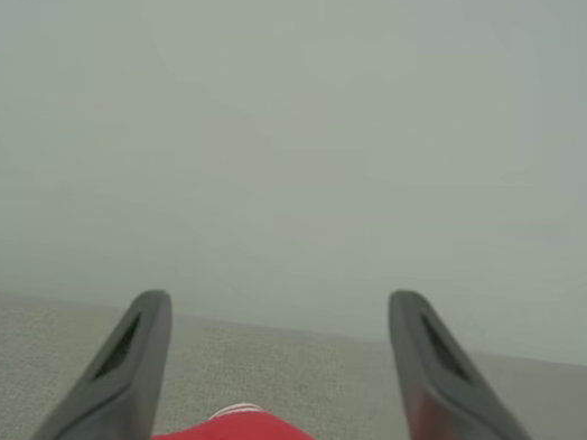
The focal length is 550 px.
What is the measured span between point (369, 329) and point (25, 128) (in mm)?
434

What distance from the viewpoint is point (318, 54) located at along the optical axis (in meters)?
0.542

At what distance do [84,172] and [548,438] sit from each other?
19.65 inches

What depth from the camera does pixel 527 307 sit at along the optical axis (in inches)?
23.60

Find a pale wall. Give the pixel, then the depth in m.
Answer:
[273, 80], 0.552 m

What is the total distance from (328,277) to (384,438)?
28.9 cm

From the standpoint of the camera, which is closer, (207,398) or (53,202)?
(207,398)

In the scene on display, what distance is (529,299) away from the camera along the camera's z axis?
0.596 m

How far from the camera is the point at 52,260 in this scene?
0.620 metres

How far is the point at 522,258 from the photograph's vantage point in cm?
58.4

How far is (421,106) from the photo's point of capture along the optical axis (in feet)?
1.803

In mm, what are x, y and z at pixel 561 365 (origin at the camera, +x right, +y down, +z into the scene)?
(228, 124, 462)

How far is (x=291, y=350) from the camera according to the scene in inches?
16.51

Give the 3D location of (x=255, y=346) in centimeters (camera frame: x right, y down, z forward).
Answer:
(-3.0, 9.9, 42.0)

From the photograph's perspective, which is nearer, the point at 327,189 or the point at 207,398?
the point at 207,398

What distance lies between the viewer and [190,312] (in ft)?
2.047

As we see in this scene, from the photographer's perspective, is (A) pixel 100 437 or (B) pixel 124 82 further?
(B) pixel 124 82

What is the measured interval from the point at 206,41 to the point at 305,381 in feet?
1.131
